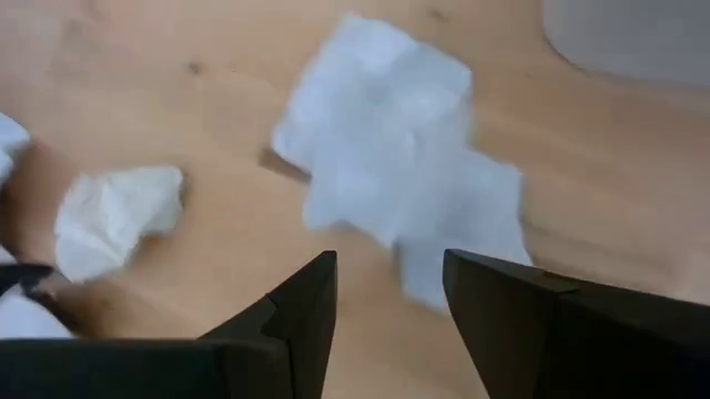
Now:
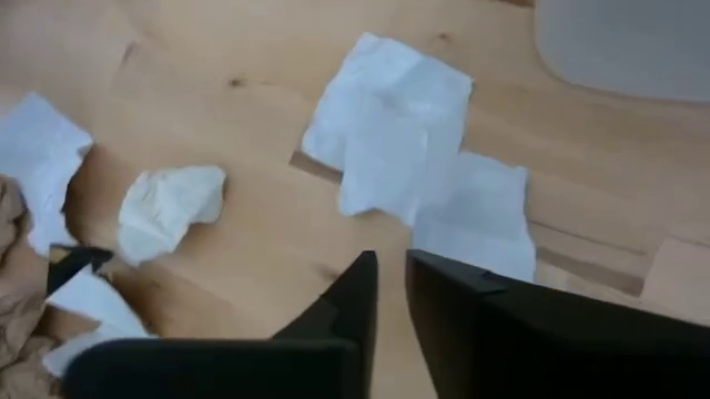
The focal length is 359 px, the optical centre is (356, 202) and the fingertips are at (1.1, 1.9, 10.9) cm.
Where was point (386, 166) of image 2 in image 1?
[364, 171]
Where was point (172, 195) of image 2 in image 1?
[119, 201]
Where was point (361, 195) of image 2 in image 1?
[329, 204]
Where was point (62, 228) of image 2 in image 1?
out of view
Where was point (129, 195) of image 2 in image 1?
[67, 202]
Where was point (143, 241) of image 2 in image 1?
[85, 254]
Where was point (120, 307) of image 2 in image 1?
[59, 332]
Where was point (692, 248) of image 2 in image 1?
out of view
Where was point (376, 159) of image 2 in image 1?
[353, 162]
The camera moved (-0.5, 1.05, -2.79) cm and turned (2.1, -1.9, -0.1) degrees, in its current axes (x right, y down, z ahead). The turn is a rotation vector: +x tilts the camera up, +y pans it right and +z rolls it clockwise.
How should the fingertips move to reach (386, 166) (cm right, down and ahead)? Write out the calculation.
In image 1: (364, 171)
Lens distortion: small
Without the rotation = (364, 171) rotated by (-2.1, 1.9, 0.1) degrees = (376, 184)
Shift in y = 184 − 166 = 18 px
Pixels from centre = 184 − 202 = -18 px
Depth = (focal length × move down − pixels from centre × move ahead) ÷ shift = (359 × 1.05 − (-18) × (-2.79)) ÷ 18 = (376.95 − 50.22) ÷ 18 = 326.73 ÷ 18 = 18.2 cm
Right of the camera = (x − centre x) × depth ÷ focal length = (386 − 356) × 18.2 ÷ 359 = 1.5 cm
Down from the camera = (y − centre y) × depth ÷ focal length = (166 − 202) × 18.2 ÷ 359 = -1.8 cm
Offset = (right, down, depth) − fingertips = (1.5, -1.8, 18.2) − (1.1, 1.9, 10.9) = (0.4, -3.7, 7.3) cm
Between the fingers? no
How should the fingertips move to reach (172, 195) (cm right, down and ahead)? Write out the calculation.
In image 1: (119, 201)
Lens distortion: small
Without the rotation = (119, 201) rotated by (-2.1, 1.9, 0.1) degrees = (136, 214)
Shift in x = 136 − 172 = -36 px
Pixels from centre = 136 − 356 = -220 px
Depth = (focal length × move right − pixels from centre × move ahead) ÷ shift = (359 × (-0.5) − (-220) × (-2.79)) ÷ (-36) = (-179.5 − 613.8) ÷ (-36) = -793.3 ÷ (-36) = 22.0 cm
Right of the camera = (x − centre x) × depth ÷ focal length = (172 − 356) × 22.0 ÷ 359 = -11.3 cm
Down from the camera = (y − centre y) × depth ÷ focal length = (195 − 202) × 22.0 ÷ 359 = -0.4 cm
Offset = (right, down, depth) − fingertips = (-11.3, -0.4, 22.0) − (1.1, 1.9, 10.9) = (-12.4, -2.3, 11.1) cm
Between the fingers? no
